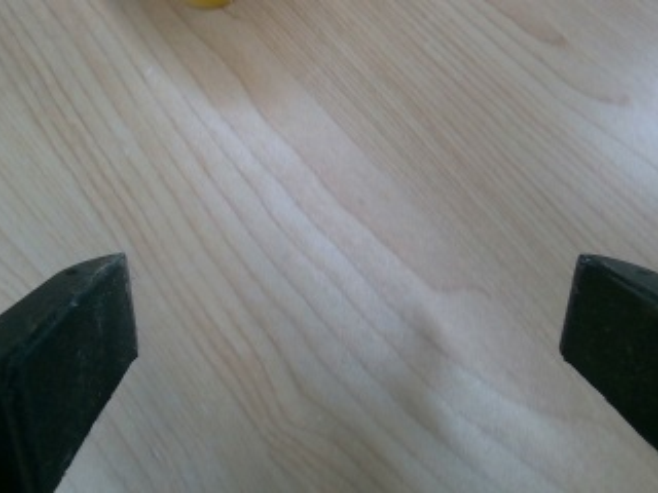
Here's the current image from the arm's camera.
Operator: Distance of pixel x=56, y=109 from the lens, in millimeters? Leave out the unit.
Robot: 155
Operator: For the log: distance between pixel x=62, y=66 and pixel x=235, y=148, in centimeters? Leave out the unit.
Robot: 7.3
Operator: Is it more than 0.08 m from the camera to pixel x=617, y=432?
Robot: Yes
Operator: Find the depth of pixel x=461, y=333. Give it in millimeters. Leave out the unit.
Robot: 144
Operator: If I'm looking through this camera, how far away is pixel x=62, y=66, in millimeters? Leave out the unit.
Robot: 160
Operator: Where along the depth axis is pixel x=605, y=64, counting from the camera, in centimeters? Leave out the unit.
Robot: 17.6
